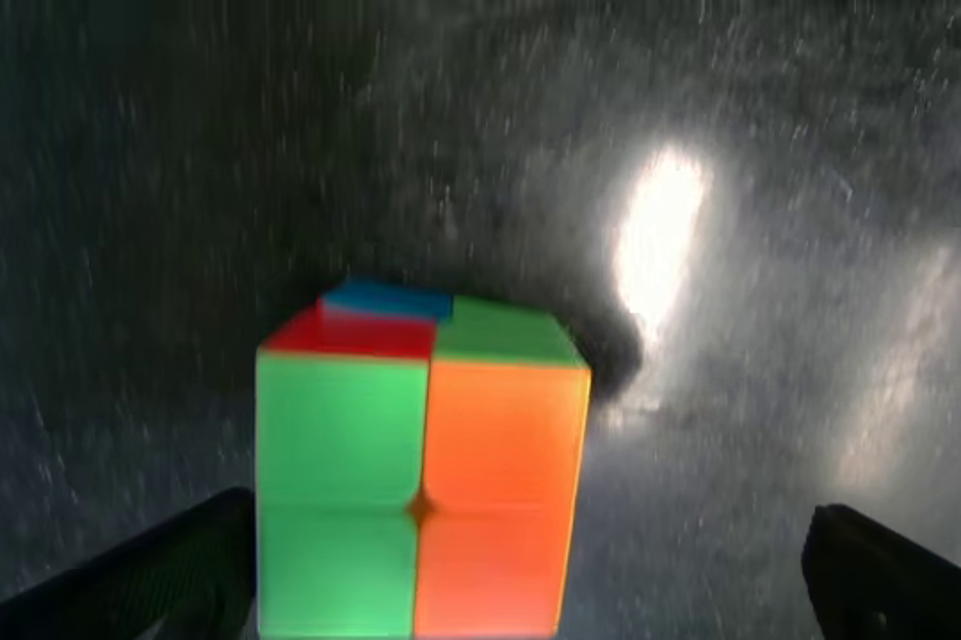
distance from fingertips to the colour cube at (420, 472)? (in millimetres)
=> 21
